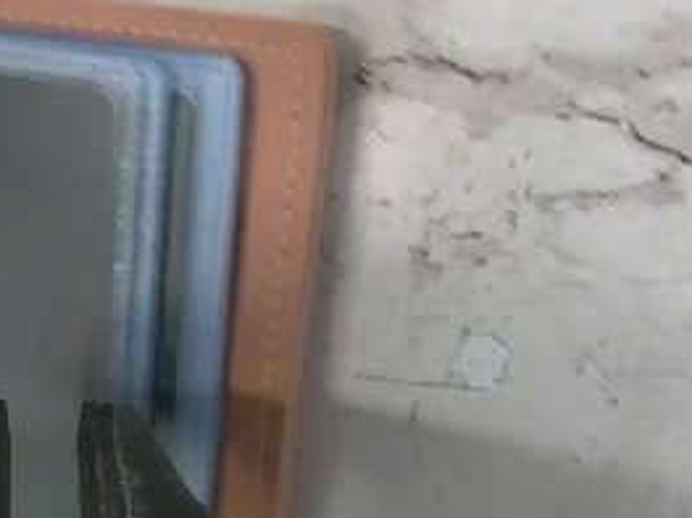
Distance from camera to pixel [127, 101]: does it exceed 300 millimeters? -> no
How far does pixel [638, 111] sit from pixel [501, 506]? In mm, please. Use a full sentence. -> The actual distance between pixel [501, 506] and pixel [638, 111] is close to 54 millimeters.
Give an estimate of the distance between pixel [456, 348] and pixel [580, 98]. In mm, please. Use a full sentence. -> The direct distance between pixel [456, 348] and pixel [580, 98] works out to 35 millimeters.
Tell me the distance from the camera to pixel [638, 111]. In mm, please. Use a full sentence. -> The camera is separated from pixel [638, 111] by 141 millimeters.
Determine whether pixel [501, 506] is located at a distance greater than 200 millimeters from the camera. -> no
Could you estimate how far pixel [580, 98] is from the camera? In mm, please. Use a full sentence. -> Pixel [580, 98] is at a depth of 142 millimeters.
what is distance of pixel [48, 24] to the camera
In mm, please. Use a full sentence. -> Looking through the camera, pixel [48, 24] is about 160 millimeters away.
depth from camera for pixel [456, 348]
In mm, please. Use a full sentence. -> From the look of it, pixel [456, 348] is 155 millimeters from the camera.
